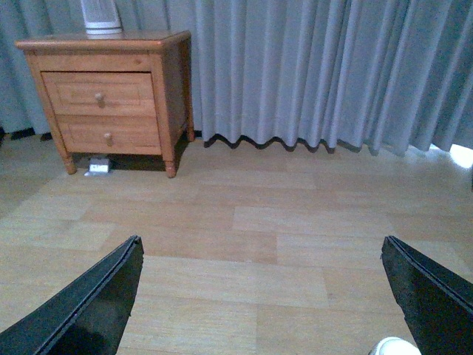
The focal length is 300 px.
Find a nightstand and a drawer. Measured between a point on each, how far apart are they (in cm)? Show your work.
Nightstand: pixel (114, 92), depth ~ 95.5 cm
Drawer: pixel (97, 94), depth ~ 96.1 cm
Gap in the image plane ~ 5.6 cm
Depth gap = 96.1 - 95.5 = 0.6 cm
Total distance = sqrt(gap in the image plane**2 + depth gap**2) = sqrt(5.6**2 + 0.6**2) = 5.6 cm
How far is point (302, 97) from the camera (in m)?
1.200
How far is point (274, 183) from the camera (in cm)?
116.4
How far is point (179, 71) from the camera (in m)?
1.128
